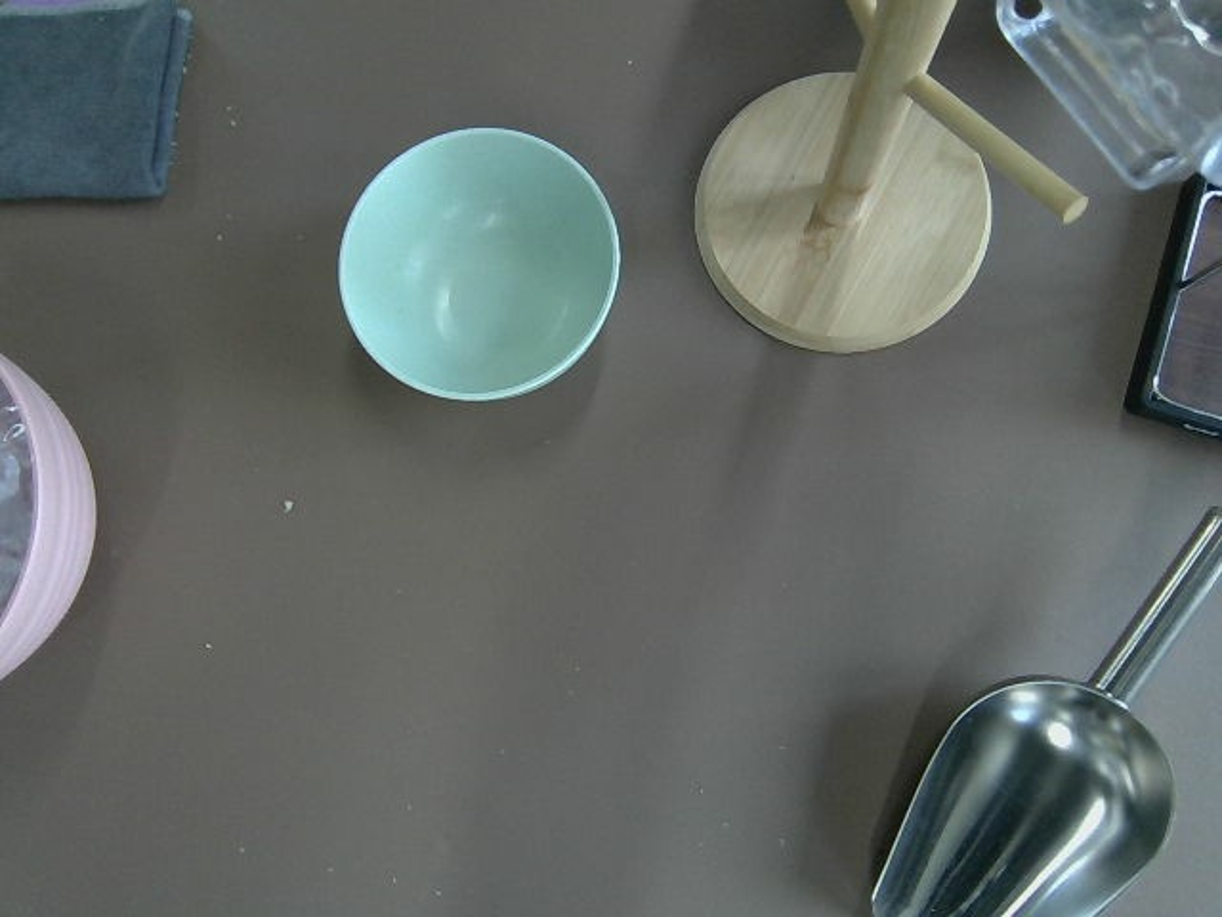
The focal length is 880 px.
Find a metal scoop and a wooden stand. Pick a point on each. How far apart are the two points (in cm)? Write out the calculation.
Metal scoop: pixel (1041, 807), depth ≈ 38.9 cm
Wooden stand: pixel (846, 237), depth ≈ 45.0 cm
Offset across the image ≈ 27.5 cm
Depth offset = 45.0 - 38.9 = 6.1 cm
Straight-line distance = sqrt(offset across the image^2 + depth offset^2) = sqrt(27.5^2 + 6.1^2) = 28.2 cm
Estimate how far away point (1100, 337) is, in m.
0.444
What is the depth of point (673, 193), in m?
0.474
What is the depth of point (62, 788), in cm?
44.8
